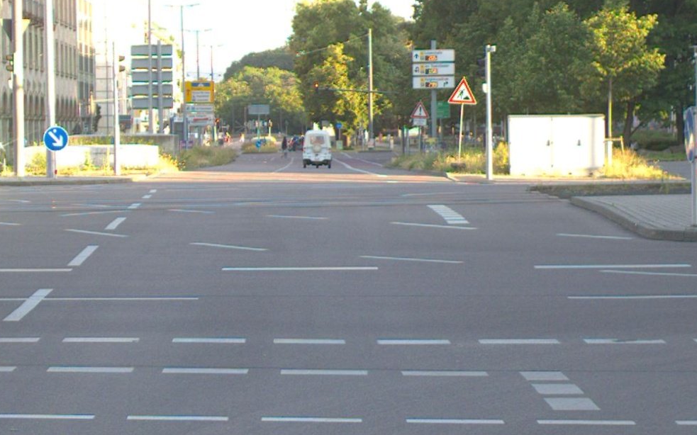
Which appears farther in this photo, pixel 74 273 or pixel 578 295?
pixel 74 273

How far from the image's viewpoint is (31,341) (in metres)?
16.3

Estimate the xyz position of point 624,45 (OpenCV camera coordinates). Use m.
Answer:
(8.21, -5.08, 72.46)

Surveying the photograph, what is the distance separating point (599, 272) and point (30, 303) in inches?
227

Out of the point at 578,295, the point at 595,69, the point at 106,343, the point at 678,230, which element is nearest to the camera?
the point at 106,343

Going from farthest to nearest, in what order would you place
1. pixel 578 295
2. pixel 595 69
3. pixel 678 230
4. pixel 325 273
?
pixel 595 69 > pixel 678 230 > pixel 325 273 > pixel 578 295

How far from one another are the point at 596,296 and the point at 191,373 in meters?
6.20

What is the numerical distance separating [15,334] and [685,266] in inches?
321

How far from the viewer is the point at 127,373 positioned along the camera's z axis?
47.7 ft

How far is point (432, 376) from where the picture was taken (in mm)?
14615

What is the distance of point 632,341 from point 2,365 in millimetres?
4358

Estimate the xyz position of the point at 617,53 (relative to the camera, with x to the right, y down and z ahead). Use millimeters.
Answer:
(8038, -4888, 72810)

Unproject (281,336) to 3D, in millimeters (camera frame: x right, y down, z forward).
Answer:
(-461, 823, 16837)

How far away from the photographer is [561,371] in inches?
588

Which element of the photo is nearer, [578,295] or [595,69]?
[578,295]

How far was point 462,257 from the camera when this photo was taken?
24.5m

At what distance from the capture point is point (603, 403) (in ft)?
43.5

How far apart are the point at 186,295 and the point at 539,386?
6.41 metres

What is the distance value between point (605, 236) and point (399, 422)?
15.1 metres

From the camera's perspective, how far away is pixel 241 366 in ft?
49.4

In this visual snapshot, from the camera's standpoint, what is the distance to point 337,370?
48.9 ft

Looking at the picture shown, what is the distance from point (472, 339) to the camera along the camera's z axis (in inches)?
658
